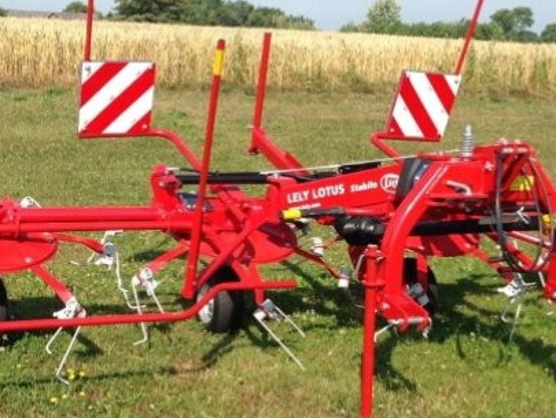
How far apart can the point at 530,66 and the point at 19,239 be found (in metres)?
22.6

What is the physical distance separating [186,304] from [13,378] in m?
1.76

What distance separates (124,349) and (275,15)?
61.9 meters

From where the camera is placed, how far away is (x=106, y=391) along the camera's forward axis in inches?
196

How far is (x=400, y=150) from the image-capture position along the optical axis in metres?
16.2

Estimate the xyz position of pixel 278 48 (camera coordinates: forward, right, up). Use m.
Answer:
(23.35, -0.01, 4.06)

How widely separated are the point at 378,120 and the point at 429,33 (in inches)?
1451

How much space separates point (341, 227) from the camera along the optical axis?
519 centimetres

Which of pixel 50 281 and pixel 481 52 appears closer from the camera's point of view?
pixel 50 281

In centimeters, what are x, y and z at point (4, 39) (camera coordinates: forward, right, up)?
(2064, -627, 390)

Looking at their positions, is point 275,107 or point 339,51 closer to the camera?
point 275,107

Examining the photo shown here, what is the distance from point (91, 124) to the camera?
240 inches

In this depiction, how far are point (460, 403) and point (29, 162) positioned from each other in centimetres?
791

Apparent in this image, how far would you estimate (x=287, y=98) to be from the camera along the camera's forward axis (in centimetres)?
2186

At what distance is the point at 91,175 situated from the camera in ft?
36.1

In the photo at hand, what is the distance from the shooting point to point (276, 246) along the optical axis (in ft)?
19.3

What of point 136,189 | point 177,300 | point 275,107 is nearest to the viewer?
point 177,300

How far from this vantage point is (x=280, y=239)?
19.5 ft

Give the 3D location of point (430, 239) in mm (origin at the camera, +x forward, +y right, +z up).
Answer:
(6160, 1014, -209)

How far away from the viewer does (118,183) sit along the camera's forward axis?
35.0ft

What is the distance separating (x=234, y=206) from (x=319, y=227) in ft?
12.2

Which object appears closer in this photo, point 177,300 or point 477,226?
point 477,226

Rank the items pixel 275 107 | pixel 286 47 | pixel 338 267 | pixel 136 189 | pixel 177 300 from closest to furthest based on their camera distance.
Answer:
pixel 177 300, pixel 338 267, pixel 136 189, pixel 275 107, pixel 286 47
